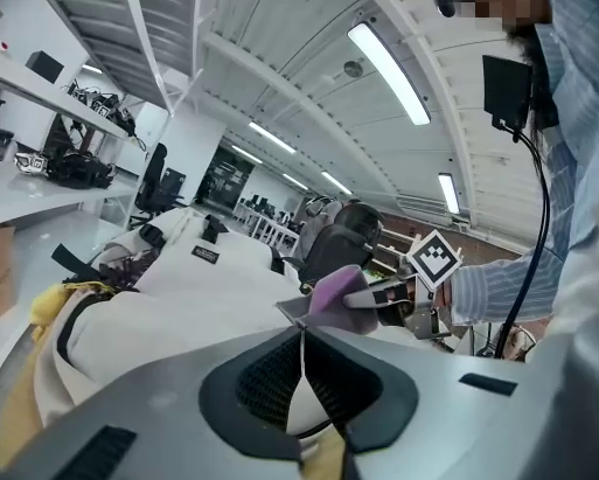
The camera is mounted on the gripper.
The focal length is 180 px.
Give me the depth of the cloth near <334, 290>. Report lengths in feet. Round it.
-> 1 foot
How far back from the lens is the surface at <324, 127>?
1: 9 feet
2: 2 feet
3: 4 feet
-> 1
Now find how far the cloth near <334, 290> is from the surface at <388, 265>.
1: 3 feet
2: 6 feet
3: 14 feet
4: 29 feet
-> 3
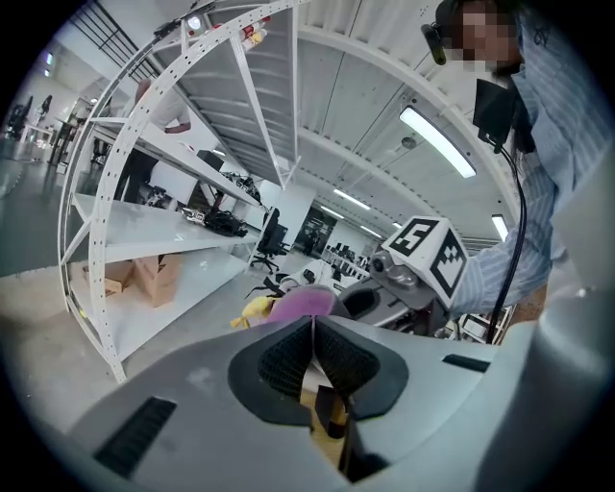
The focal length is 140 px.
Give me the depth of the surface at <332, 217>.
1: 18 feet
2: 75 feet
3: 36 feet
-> 1
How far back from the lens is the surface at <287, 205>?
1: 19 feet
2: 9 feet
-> 1
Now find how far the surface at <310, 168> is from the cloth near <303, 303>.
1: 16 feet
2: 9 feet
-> 1
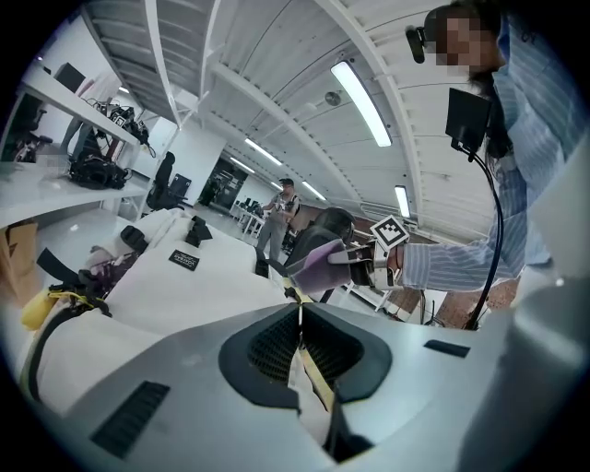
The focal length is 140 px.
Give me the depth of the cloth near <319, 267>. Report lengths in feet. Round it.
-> 1 foot
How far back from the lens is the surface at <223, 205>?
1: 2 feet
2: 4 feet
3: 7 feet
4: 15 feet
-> 4
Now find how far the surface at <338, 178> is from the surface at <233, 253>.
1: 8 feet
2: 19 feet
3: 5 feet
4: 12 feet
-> 4
